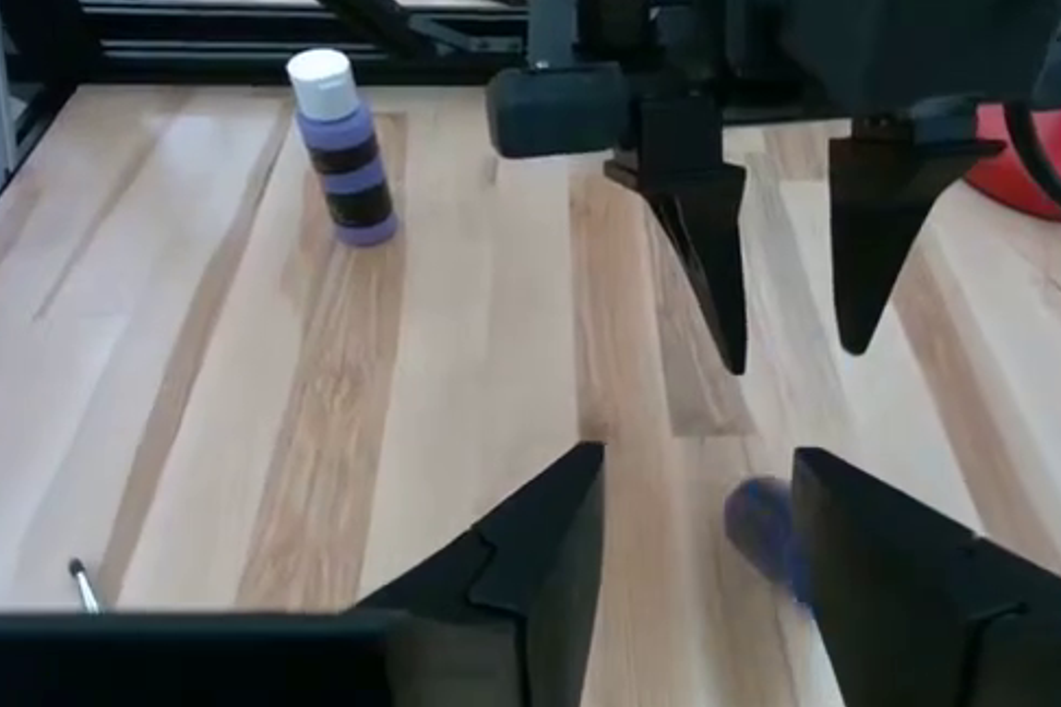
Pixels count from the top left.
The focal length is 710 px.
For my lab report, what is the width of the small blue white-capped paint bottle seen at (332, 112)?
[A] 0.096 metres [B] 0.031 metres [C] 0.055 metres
B
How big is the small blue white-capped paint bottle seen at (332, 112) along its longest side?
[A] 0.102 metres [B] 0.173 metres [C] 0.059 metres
A
